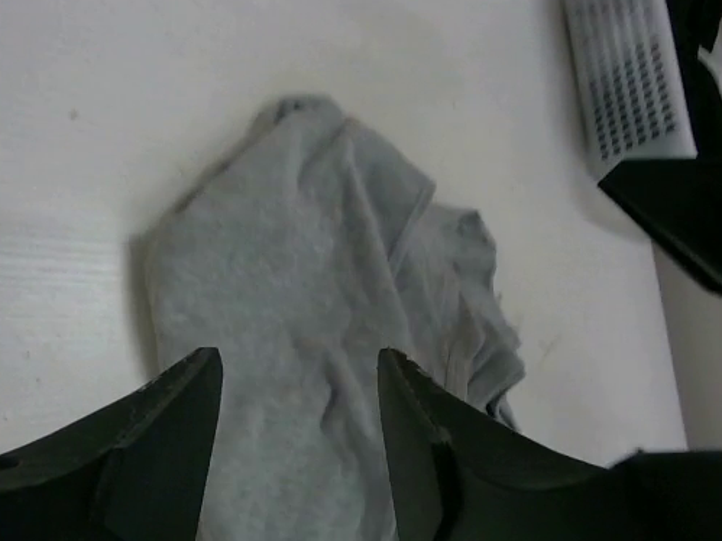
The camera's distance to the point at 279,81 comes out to 33.3 cm.
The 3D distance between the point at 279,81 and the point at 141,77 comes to 9.0 cm.
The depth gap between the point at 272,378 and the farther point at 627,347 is 35.6 cm.
